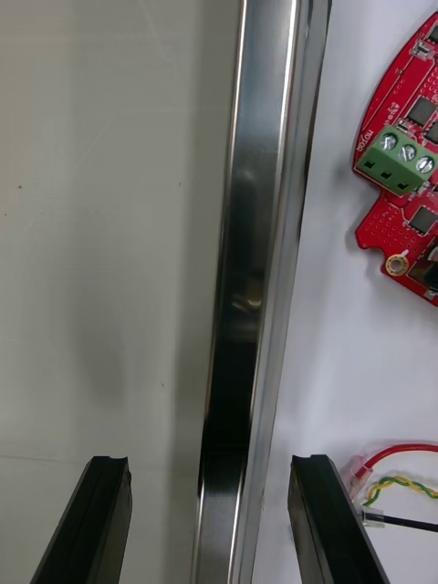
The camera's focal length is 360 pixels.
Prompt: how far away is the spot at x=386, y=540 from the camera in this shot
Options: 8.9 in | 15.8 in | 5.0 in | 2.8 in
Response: 5.0 in

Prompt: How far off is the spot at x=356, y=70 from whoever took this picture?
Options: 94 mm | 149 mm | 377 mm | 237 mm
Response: 94 mm

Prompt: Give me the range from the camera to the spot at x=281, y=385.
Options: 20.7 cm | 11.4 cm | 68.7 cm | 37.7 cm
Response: 11.4 cm

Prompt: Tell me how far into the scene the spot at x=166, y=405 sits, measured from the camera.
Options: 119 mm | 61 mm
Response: 119 mm

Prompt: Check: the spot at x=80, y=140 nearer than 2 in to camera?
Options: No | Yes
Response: No

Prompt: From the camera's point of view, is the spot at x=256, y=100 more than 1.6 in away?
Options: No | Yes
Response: Yes

